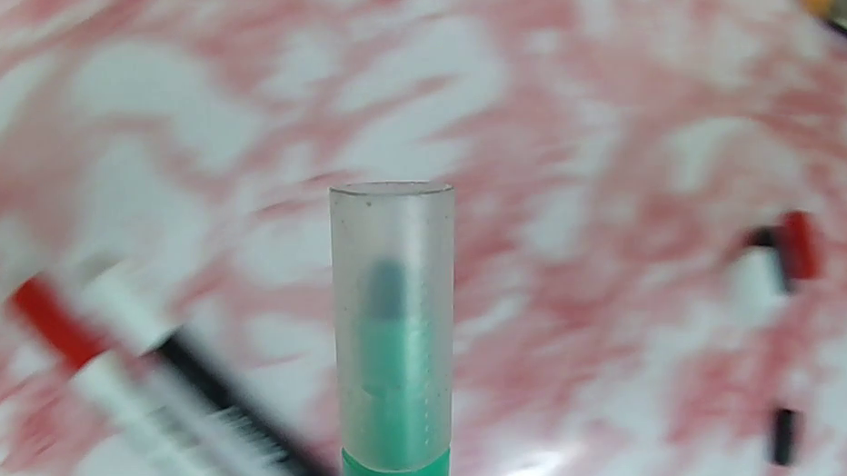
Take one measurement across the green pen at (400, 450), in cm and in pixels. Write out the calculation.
Physical size ≈ 1.4 cm
Edges: (343, 450), (448, 450)
Apparent size = 448 − 343 = 105 px
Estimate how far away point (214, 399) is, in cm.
20.1
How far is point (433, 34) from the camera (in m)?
0.249
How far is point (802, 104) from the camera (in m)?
0.318
